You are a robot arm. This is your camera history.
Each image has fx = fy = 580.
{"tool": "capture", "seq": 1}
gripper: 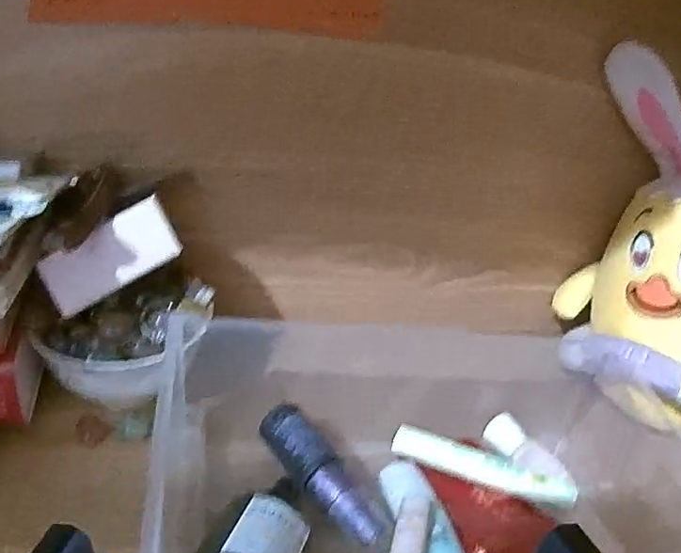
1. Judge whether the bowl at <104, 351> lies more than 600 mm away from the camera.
No.
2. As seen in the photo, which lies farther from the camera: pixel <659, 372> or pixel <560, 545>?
Pixel <659, 372>.
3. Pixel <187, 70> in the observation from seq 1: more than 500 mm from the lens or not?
No.
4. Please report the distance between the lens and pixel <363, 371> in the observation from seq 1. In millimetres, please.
301 mm.
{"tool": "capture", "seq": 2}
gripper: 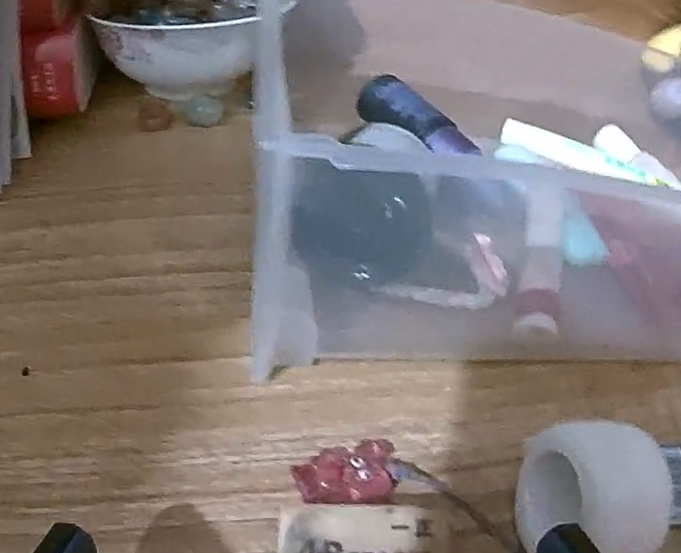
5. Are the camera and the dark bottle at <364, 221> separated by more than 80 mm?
Yes.
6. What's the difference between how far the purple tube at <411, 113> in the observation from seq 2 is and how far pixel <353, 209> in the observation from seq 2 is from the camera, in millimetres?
118 mm.
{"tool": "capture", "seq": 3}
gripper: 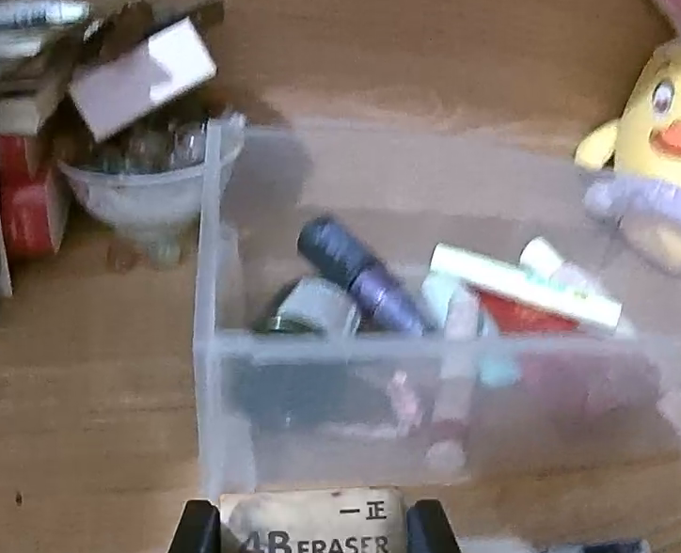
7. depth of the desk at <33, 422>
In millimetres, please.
205 mm.
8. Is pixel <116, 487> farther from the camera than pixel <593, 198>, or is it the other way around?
Pixel <593, 198>.
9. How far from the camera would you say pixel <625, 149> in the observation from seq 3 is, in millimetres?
391 mm.
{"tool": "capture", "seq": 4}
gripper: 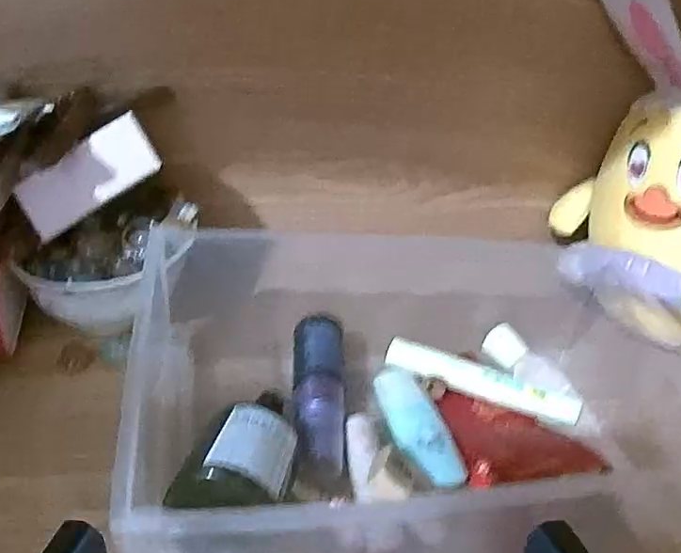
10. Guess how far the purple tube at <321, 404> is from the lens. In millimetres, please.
251 mm.
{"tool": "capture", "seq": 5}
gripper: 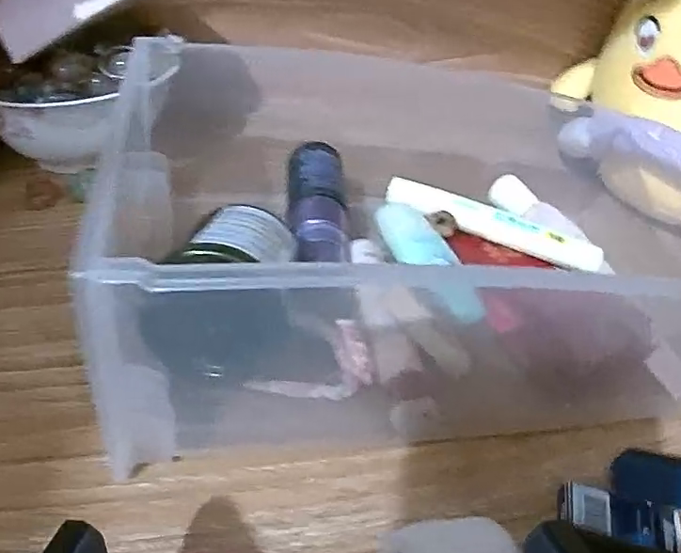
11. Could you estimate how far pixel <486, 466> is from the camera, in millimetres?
181 mm.
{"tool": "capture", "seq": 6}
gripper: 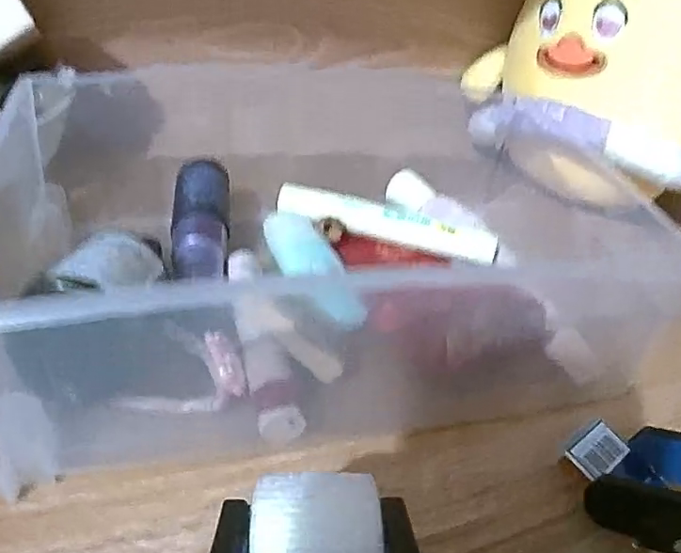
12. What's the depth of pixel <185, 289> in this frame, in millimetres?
127 mm.
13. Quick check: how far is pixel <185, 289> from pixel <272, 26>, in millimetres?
280 mm.
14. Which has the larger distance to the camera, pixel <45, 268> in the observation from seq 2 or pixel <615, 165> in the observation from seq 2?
Pixel <615, 165> in the observation from seq 2.
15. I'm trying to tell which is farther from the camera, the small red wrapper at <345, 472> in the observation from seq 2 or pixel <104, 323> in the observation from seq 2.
Pixel <104, 323> in the observation from seq 2.
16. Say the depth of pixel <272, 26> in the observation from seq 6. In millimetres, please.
352 mm.
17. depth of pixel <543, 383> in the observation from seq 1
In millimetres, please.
331 mm.
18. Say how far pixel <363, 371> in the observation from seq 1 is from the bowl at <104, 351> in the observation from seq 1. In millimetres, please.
135 mm.
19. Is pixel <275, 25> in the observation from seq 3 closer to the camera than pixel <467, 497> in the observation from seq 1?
No.
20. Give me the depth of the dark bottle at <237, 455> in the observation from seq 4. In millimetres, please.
183 mm.
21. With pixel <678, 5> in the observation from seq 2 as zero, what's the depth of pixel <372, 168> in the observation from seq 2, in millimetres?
-244 mm.
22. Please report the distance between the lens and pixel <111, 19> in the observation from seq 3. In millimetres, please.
263 mm.
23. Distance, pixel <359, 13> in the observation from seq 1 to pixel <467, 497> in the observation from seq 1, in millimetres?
283 mm.
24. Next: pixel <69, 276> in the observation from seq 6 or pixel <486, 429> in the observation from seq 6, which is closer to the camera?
Pixel <69, 276> in the observation from seq 6.
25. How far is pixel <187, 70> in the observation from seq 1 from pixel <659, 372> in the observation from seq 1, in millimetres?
333 mm.
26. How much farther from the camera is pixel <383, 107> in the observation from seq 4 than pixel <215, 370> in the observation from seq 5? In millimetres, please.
234 mm.
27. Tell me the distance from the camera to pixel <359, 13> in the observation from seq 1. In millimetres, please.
325 mm.
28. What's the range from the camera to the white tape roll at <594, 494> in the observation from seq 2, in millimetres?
110 mm.
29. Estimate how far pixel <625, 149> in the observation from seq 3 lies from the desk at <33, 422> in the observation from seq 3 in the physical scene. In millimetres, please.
415 mm.
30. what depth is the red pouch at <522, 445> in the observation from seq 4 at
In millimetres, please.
253 mm.
